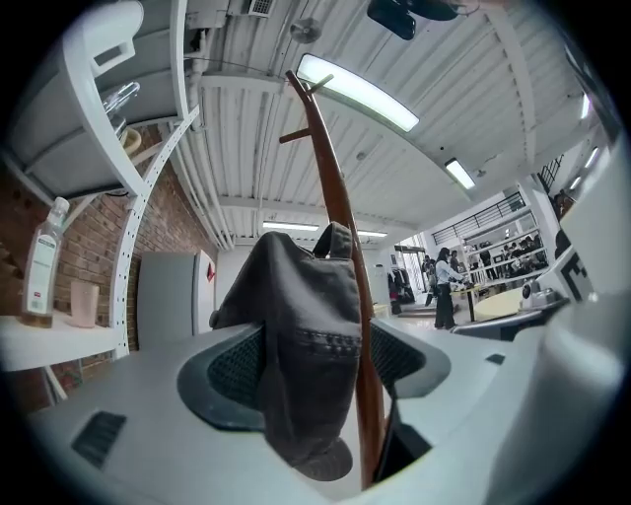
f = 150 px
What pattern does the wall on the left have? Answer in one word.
Brick
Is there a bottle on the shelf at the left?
Yes, a bottle is standing on the shelf at the left.
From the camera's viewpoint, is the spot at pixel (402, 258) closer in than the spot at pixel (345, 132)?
no
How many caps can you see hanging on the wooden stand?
There is one cap hanging on the stand.
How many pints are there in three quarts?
Six pints
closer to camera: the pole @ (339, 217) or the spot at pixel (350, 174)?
the pole @ (339, 217)
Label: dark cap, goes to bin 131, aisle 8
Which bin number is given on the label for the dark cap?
The label gives bin 131.
